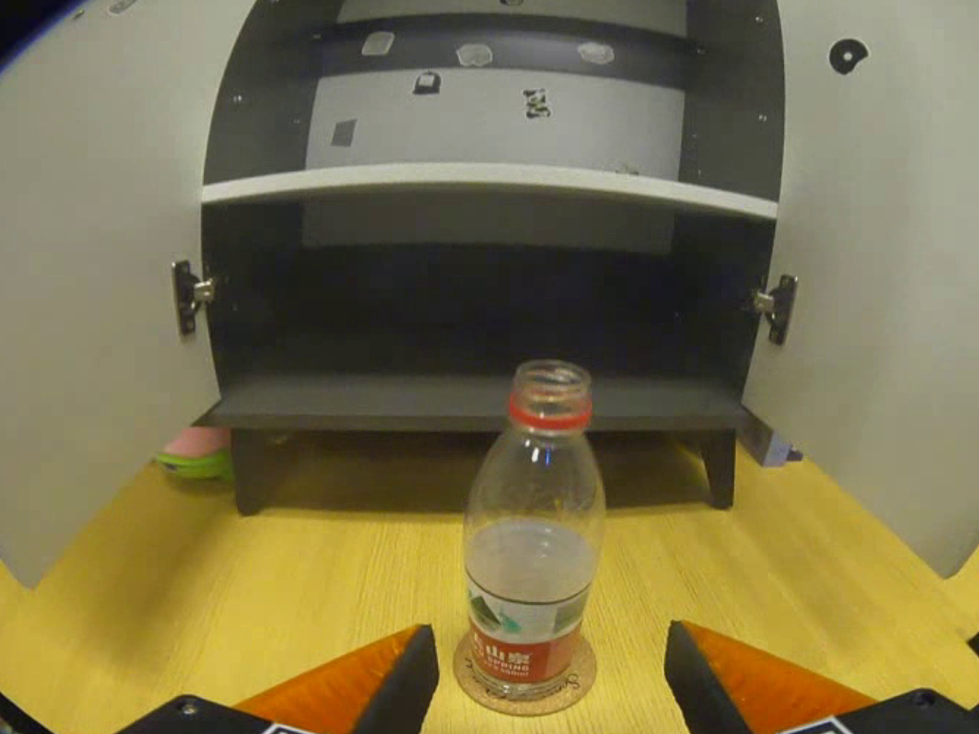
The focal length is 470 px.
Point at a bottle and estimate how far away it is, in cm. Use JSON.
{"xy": [534, 504], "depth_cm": 16.8}
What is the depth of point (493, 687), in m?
0.23
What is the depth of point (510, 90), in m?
0.47
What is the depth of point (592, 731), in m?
0.22
